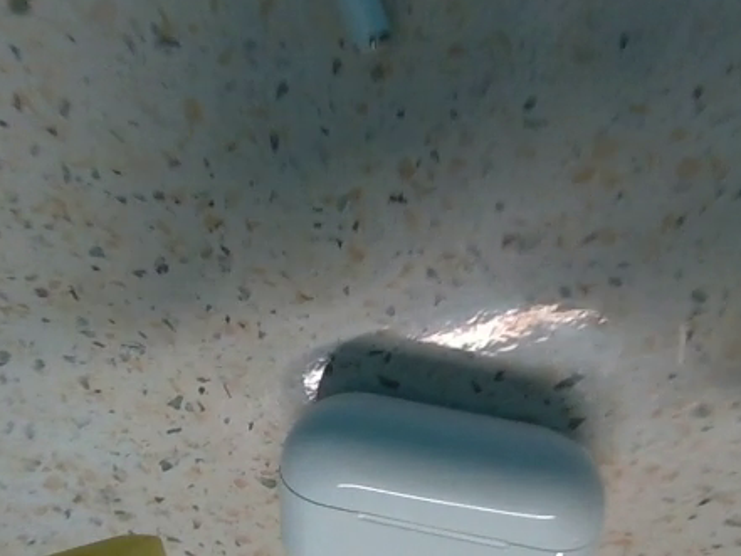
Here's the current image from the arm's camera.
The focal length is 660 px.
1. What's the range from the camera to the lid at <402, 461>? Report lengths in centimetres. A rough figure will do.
Approx. 11 centimetres
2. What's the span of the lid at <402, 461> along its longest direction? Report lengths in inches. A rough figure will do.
Approx. 2 inches
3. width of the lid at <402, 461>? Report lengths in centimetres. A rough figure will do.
Approx. 2 centimetres
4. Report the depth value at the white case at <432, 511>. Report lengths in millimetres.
Approx. 114 millimetres
